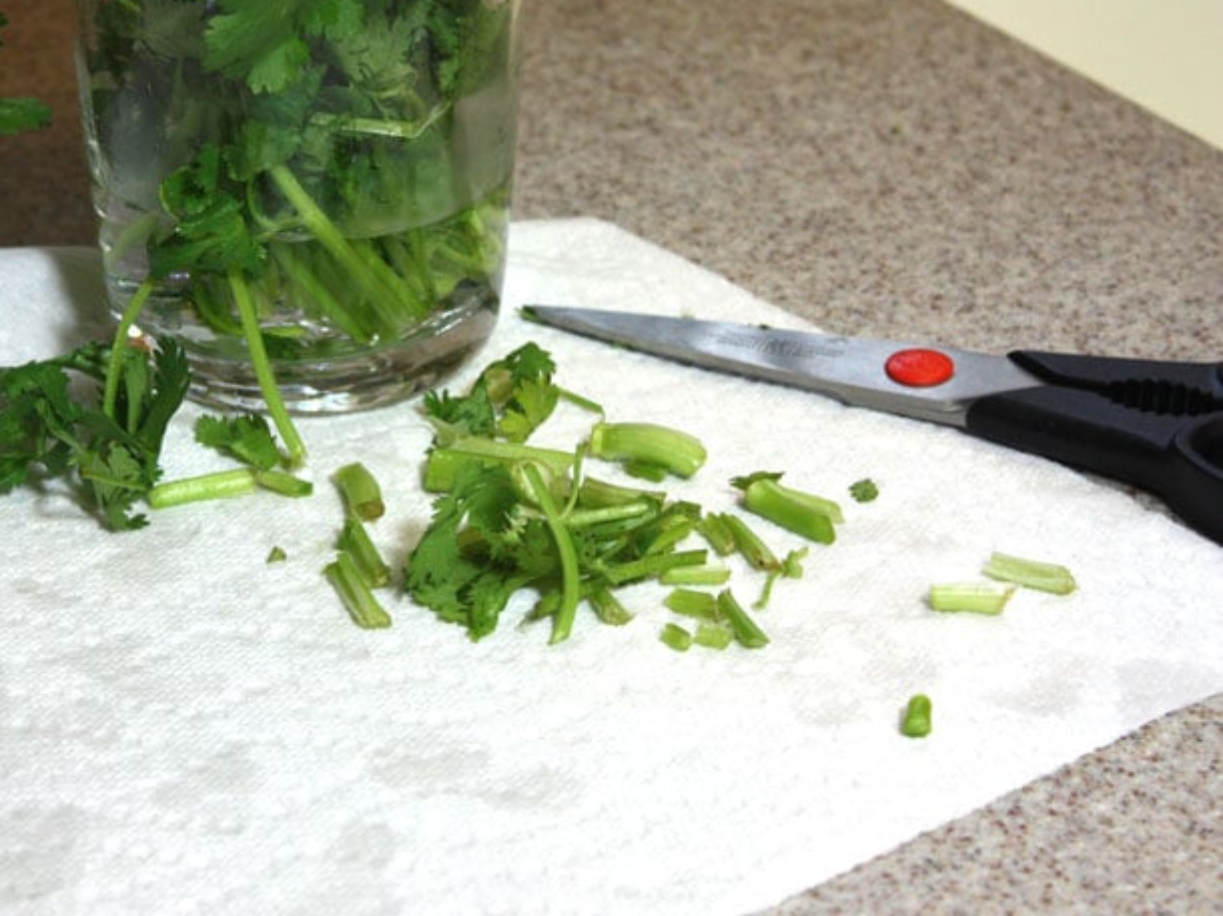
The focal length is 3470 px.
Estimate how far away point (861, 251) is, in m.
0.75
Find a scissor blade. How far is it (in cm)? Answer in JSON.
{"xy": [808, 359], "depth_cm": 68.7}
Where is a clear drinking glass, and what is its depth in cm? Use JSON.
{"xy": [305, 129], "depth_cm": 64.2}
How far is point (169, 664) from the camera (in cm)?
62.4
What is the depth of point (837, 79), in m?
0.82
